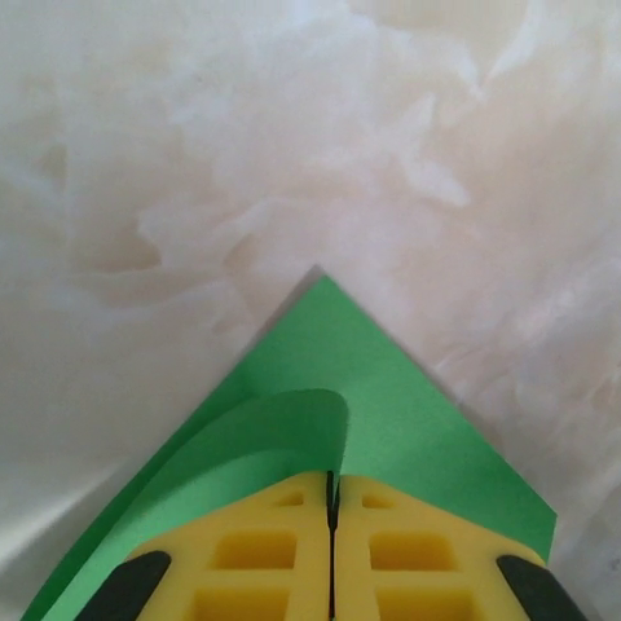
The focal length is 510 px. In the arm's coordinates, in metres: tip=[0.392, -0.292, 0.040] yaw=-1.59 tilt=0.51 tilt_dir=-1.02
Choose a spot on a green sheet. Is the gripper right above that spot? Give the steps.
Green sheet: at (326, 395)
Going straight down, the gripper lands at: (297, 457)
Offset right in the image ≈ 0.008 m
Offset up in the image ≈ 0.012 m
Image right, in the arm's axes = (cos(yaw), sin(yaw)) = (cos(-1.59), sin(-1.59)) = (-0.019, -1.000)
Image up, in the arm's axes = (-sin(yaw), cos(yaw)) = (1.000, -0.019)
Move = offset right × image right + offset up × image up = 0.008 × (-0.019, -1.000) + 0.012 × (1.000, -0.019) = (0.012, -0.008) m
Target = tip + move = (0.392, -0.292) + (0.012, -0.008) = (0.404, -0.300) m
Length of the move = √(0.012² + (-0.008)²) = 0.014 m
Lined up (within 0.02 m)? 0.014 < 0.02, so yes
